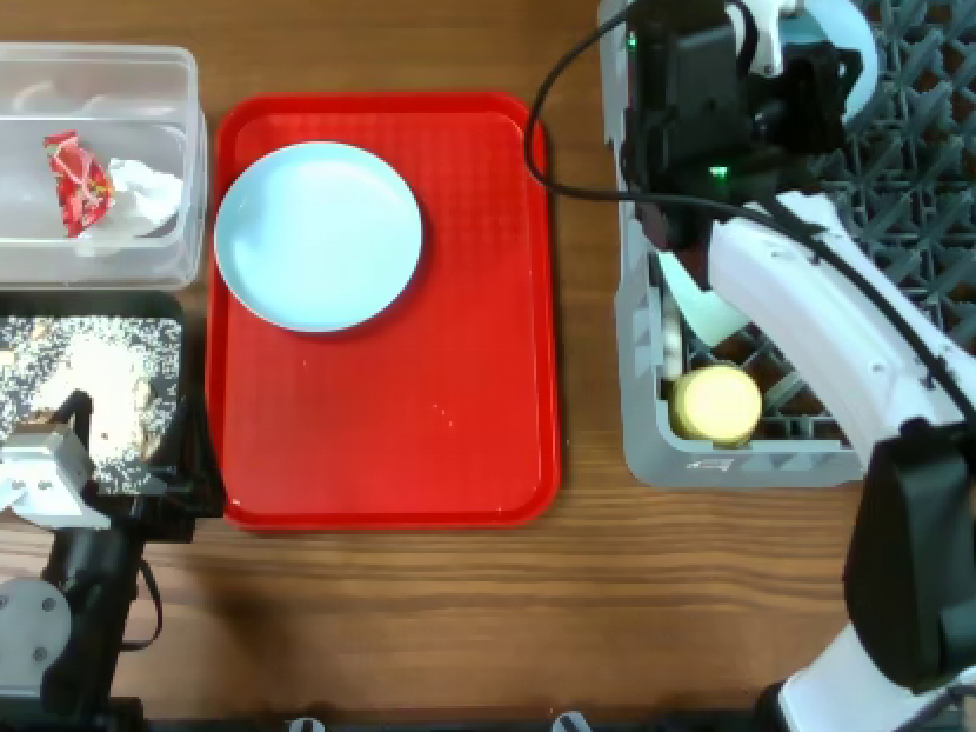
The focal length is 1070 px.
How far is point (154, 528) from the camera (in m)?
0.696
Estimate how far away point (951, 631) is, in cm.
46.1
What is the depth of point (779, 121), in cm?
69.4
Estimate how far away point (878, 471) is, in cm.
45.0
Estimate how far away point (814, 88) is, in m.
0.679
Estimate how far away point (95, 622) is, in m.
0.636
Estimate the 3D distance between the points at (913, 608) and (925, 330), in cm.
13.1
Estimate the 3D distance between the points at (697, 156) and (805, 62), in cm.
10.6
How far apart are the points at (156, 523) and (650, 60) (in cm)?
41.6
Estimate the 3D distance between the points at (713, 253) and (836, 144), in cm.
15.9
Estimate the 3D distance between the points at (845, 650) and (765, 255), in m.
0.220
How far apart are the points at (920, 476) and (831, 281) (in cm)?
12.7
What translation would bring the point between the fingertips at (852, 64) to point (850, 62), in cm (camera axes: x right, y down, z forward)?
-0.5, 0.1, -0.9
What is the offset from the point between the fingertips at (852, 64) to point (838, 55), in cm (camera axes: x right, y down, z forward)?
-1.8, -0.1, -2.0
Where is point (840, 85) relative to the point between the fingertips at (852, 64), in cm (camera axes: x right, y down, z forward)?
-1.5, 1.9, -1.6
